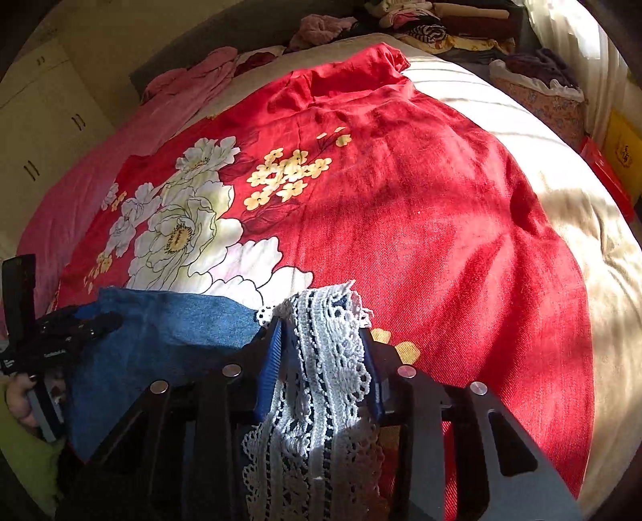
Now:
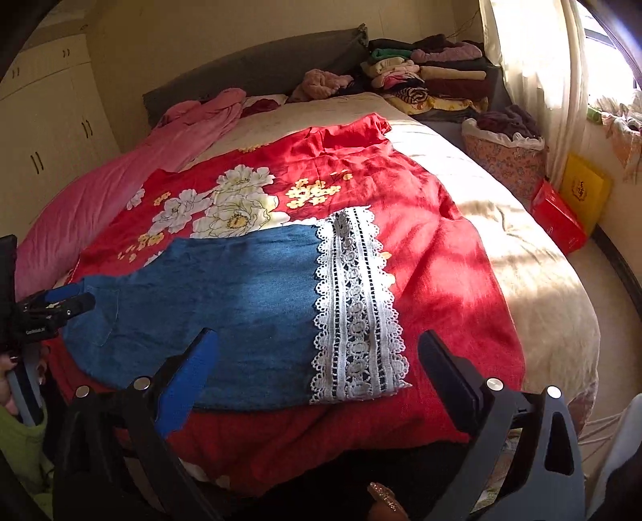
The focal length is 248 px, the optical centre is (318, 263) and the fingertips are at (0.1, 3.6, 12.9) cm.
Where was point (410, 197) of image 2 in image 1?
[462, 186]
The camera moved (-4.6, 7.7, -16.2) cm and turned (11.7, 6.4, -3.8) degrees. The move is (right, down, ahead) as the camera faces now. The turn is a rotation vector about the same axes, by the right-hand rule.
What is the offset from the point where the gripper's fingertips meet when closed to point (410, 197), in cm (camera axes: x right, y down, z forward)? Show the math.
Same point in image 1: (462, 186)
Lens distortion: noticeable, but triangulation still works here
Corrected for the turn = (462, 186) rotated by (-11.7, -6.4, 3.8) degrees = (425, 249)
Parallax in y = 249 − 197 = 52 px
Pixels from centre = 249 − 263 = -14 px
Depth = (focal length × move down − pixels from centre × move ahead) / parallax = (248 × 7.7 − (-14) × (-16.2)) / 52 = (1909.6 − 226.8) / 52 = 1682.8 / 52 = 32.4 cm
Right of the camera ≈ 12.9 cm
Down from the camera ≈ -9.4 cm
From the fingertips = (right, down, depth) − fingertips = (12.9, -9.4, 32.4) − (0.1, 3.6, 12.9) = (12.8, -13.0, 19.5) cm
Between the fingers? no
